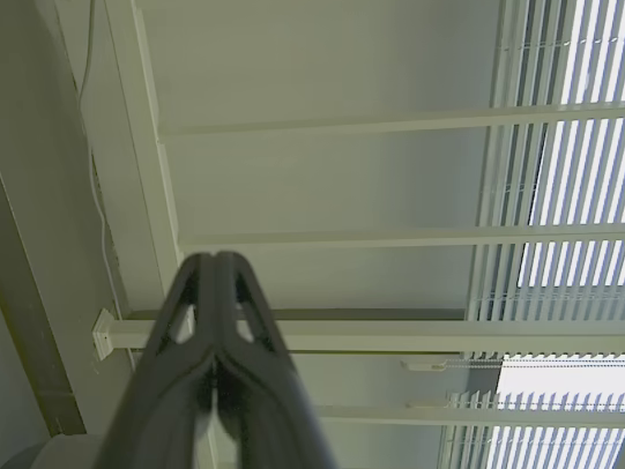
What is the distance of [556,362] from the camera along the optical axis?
1117 millimetres

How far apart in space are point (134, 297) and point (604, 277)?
34.60 inches

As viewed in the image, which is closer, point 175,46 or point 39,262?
point 39,262

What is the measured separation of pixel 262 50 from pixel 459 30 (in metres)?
0.310

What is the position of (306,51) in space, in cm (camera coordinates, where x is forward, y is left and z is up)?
(96.5, 1.2, 30.8)

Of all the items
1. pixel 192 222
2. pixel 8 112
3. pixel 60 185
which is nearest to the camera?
pixel 8 112

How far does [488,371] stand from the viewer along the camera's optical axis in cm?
113.3

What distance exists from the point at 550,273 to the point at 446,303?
0.617 feet

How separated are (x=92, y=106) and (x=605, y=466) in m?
1.209

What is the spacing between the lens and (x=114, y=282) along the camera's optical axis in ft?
3.659

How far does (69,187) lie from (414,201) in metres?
0.624

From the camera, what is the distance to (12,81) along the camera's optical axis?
72.0cm

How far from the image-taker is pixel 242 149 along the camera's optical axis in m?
1.038

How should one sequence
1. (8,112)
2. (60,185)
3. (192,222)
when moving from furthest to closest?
(192,222)
(60,185)
(8,112)

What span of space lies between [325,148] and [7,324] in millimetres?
621

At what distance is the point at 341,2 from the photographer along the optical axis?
0.924 meters

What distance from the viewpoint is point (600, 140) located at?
91.2 cm

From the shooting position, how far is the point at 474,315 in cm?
111.0

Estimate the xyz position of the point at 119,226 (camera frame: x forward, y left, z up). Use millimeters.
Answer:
(1114, 395, 17)

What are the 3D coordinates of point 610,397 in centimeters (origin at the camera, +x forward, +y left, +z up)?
(114.6, -53.7, -30.1)

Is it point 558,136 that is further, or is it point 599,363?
point 599,363

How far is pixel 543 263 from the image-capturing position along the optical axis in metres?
1.037

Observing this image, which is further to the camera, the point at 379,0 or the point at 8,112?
the point at 379,0
